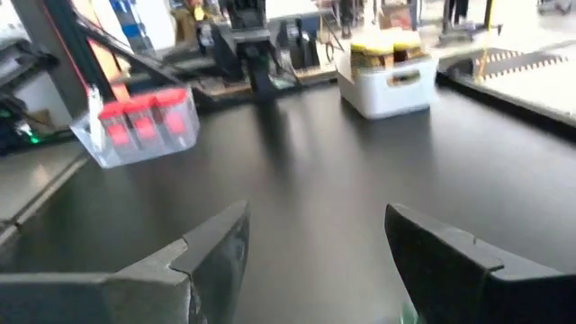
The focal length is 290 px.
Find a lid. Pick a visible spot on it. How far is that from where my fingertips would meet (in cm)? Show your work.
Where the fingertips would meet: pixel (320, 213), depth ~ 10.9 cm
Lid: pixel (173, 95), depth ~ 54.8 cm
Forward = object depth - fingertip depth = 54.8 - 10.9 = 43.9 cm
Right of the fingertips ~ -23.4 cm
Down from the fingertips ~ -14.6 cm
Total distance = sqrt(forward**2 + right**2 + down**2) = sqrt(43.9**2 + (-23.4)**2 + (-14.6)**2) = 51.8 cm
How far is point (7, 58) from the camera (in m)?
0.700
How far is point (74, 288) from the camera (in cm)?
3.4
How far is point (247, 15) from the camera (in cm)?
51.6
